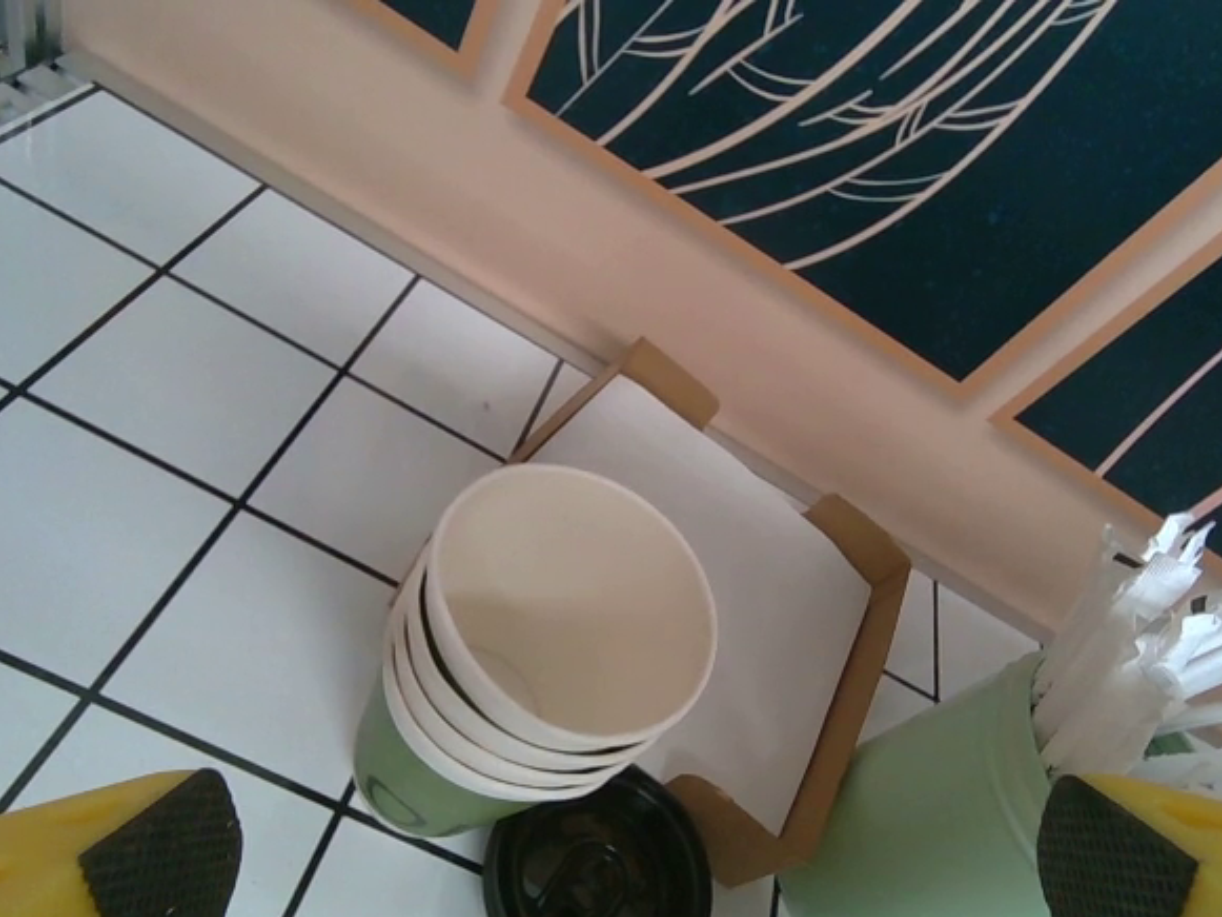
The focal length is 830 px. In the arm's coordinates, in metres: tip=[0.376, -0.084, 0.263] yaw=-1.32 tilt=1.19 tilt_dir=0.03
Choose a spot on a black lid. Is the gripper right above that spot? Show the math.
Black lid: pixel (596, 884)
Going straight down, the gripper lands: below the image
Error right in the image ≈ 0.113 m
Error up in the image ≈ 0.058 m
Image right, in the arm's axes = (cos(yaw), sin(yaw)) = (cos(-1.32), sin(-1.32)) = (0.248, -0.969)
Image up, in the arm's axes = (-sin(yaw), cos(yaw)) = (0.969, 0.248)
Move = error right * image right + error up * image up = 0.113 * (0.248, -0.969) + 0.058 * (0.969, 0.248) = (0.084, -0.095) m
New position = tip + move = (0.376, -0.084) + (0.084, -0.095) = (0.460, -0.179) m
Length of the move = sqrt(0.084^2 + (-0.095)^2) = 0.127 m
Lined up (within 0.02 m)? 0.127 >= 0.02, so no
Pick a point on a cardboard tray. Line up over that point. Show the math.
Cardboard tray: pixel (800, 610)
Going straight down, the gripper lands: below the image
Error right in the image ≈ 0.225 m
Error up in the image ≈ 0.210 m
Image right, in the arm's axes = (cos(yaw), sin(yaw)) = (cos(-1.32), sin(-1.32)) = (0.248, -0.969)
Image up, in the arm's axes = (-sin(yaw), cos(yaw)) = (0.969, 0.248)
Move = error right * image right + error up * image up = 0.225 * (0.248, -0.969) + 0.210 * (0.969, 0.248) = (0.259, -0.166) m
New position = tip + move = (0.376, -0.084) + (0.259, -0.166) = (0.635, -0.250) m
Length of the move = sqrt(0.259^2 + (-0.166)^2) = 0.308 m
Already lined up (within 0.02 m)? 0.308 >= 0.02, so no
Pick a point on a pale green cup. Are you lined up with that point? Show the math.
Pale green cup: pixel (947, 821)
Going straight down, the gripper lands: below the image
Error right in the image ≈ 0.216 m
Error up in the image ≈ 0.073 m
Image right, in the arm's axes = (cos(yaw), sin(yaw)) = (cos(-1.32), sin(-1.32)) = (0.248, -0.969)
Image up, in the arm's axes = (-sin(yaw), cos(yaw)) = (0.969, 0.248)
Move = error right * image right + error up * image up = 0.216 * (0.248, -0.969) + 0.073 * (0.969, 0.248) = (0.124, -0.191) m
New position = tip + move = (0.376, -0.084) + (0.124, -0.191) = (0.500, -0.275) m
Length of the move = sqrt(0.124^2 + (-0.191)^2) = 0.228 m
Lined up (within 0.02 m)? 0.228 >= 0.02, so no
